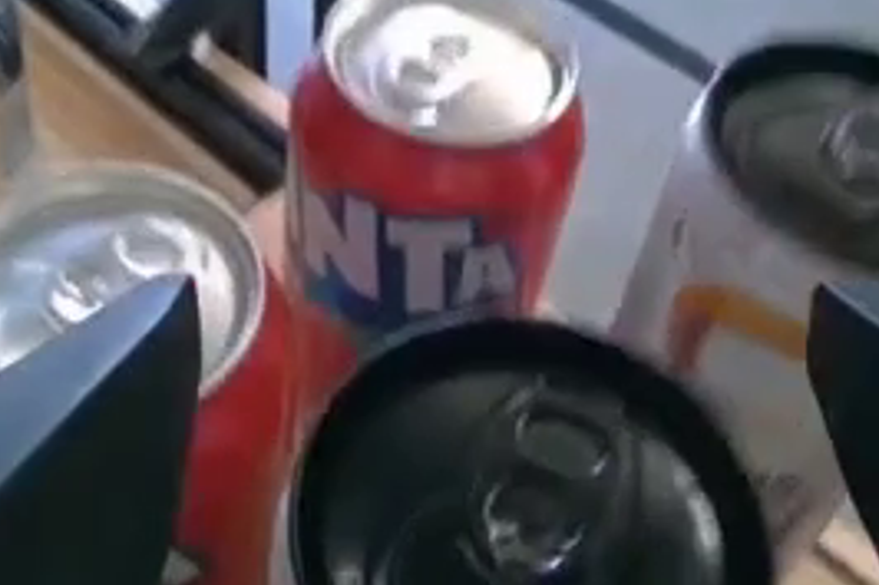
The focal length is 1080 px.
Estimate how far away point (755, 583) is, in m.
0.117
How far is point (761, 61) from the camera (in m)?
0.183
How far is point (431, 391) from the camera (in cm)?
12.8
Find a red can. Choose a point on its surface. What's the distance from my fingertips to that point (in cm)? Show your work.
Where the fingertips would meet: at (531, 322), depth ≈ 10.9 cm
Red can: at (434, 97), depth ≈ 21.7 cm
Ahead = object depth − fingertip depth = 21.7 − 10.9 = 10.8 cm
Right of the fingertips ≈ -0.9 cm
Down from the fingertips ≈ -2.7 cm
Straight-line distance = √(ahead² + right² + down²) = √(10.8² + (-0.9)² + (-2.7)²) = 11.2 cm
